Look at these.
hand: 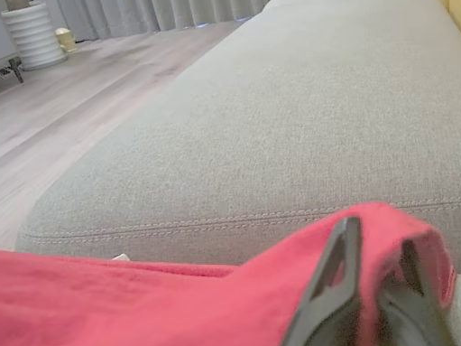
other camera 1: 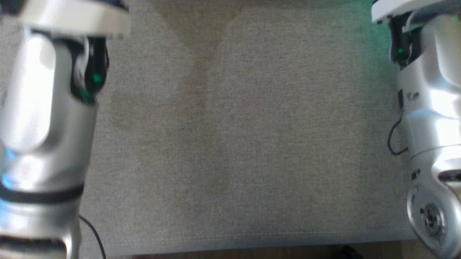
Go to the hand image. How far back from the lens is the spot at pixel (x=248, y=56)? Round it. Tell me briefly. Roughly 0.8 m from the viewpoint.
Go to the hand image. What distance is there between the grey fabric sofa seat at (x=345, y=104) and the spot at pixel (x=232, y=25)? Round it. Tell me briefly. Just about 3.0 m.
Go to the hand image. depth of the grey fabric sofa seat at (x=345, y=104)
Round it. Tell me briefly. About 0.5 m.
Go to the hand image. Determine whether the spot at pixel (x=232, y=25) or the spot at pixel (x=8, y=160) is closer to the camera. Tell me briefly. Looks like the spot at pixel (x=8, y=160).
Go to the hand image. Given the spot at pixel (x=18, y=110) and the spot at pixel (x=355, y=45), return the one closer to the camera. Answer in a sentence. The spot at pixel (x=355, y=45) sits closer.
